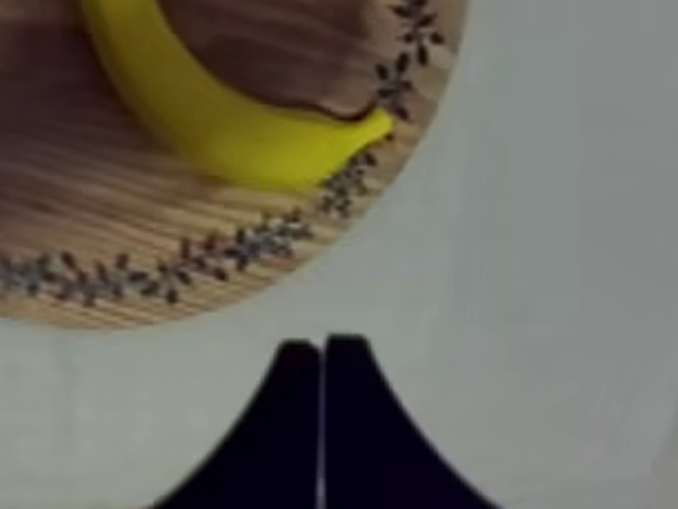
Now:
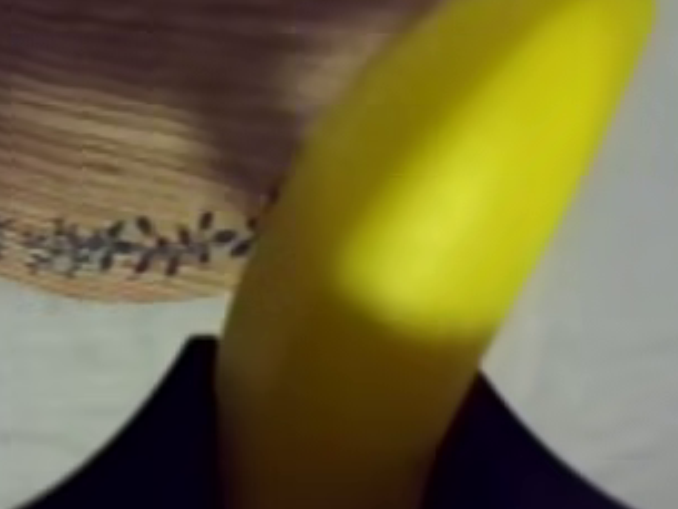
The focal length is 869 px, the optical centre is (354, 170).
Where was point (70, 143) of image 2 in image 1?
[12, 182]
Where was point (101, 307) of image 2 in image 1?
[26, 329]
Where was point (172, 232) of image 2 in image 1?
[91, 268]
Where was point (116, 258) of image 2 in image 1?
[42, 286]
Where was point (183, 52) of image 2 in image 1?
[113, 112]
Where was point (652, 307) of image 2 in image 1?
[542, 378]
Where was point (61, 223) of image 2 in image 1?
out of view
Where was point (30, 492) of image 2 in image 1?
out of view
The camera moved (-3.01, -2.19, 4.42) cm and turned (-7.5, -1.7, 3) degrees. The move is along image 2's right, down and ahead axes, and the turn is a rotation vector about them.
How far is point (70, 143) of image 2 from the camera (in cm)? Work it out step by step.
In image 1: (12, 182)
Lens distortion: too large to triangulate
Depth by eye ≈ 28.2 cm
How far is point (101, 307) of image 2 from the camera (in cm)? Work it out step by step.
In image 1: (26, 329)
Lens distortion: too large to triangulate
Depth by eye ≈ 31.1 cm
